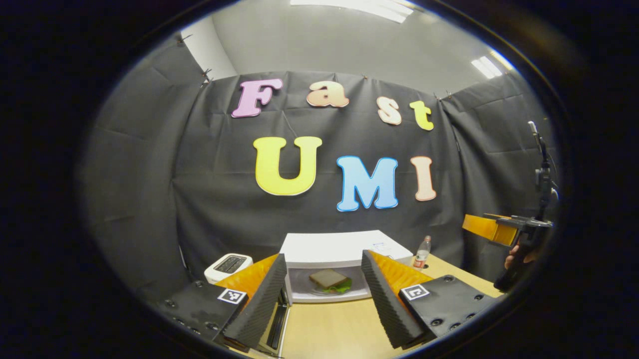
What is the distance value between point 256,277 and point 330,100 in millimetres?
984

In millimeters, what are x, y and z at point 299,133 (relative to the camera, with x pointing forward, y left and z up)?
(805, 107, 295)

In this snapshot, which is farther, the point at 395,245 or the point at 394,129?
the point at 394,129

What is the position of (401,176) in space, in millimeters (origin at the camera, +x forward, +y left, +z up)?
(859, -484, 44)

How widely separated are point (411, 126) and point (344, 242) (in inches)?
36.26

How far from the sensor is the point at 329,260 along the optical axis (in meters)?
0.416

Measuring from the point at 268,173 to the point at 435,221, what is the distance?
1.076m

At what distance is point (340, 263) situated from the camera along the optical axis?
0.413 m

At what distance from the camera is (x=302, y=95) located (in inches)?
32.41

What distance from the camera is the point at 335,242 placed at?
0.566 meters

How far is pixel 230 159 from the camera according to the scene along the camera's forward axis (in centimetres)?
72.2

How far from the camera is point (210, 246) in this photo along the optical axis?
668 mm

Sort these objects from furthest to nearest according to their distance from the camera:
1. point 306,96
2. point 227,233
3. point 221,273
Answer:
point 306,96
point 227,233
point 221,273

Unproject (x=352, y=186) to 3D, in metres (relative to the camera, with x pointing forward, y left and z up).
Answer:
(0.819, -0.173, -0.024)

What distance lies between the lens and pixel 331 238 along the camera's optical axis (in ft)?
2.029

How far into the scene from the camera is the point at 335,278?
538 mm

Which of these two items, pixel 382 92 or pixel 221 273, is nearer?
pixel 221 273

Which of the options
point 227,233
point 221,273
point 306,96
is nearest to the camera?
point 221,273

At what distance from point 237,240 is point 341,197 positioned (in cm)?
59.9

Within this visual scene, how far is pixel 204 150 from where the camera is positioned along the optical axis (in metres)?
0.687

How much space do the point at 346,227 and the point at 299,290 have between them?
0.440 m

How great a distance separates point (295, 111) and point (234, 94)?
0.440 metres
